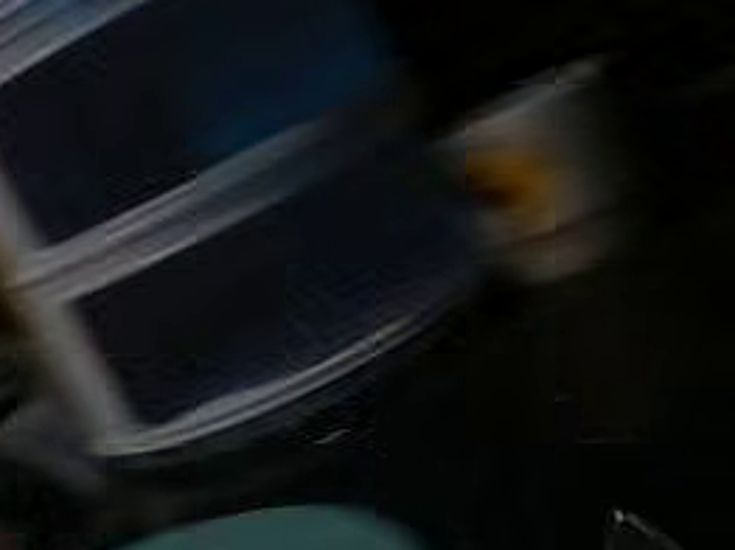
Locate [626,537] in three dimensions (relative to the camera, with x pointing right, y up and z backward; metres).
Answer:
(0.023, -0.024, -0.107)

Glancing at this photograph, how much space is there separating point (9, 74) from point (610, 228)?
28.2 cm

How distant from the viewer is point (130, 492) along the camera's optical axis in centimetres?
51.4

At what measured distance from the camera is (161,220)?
53.9 cm

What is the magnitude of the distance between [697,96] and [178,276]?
255mm

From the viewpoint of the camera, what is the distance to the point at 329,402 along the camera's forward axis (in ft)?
1.72

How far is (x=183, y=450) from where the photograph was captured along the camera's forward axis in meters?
0.54

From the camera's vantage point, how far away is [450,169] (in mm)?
565

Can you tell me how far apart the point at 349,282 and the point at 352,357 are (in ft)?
0.14

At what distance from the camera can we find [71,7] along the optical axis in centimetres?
51.6

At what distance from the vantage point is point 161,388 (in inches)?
21.74

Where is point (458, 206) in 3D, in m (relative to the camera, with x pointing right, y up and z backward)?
(0.042, 0.033, -0.572)

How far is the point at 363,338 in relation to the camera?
543 millimetres

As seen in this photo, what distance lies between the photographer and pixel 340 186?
55.4cm

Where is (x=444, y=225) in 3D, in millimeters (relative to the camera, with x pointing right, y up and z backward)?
(35, 24, -573)

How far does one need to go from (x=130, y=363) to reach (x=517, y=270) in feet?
0.62

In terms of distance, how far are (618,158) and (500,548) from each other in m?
0.28

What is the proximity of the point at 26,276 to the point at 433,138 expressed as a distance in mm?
208
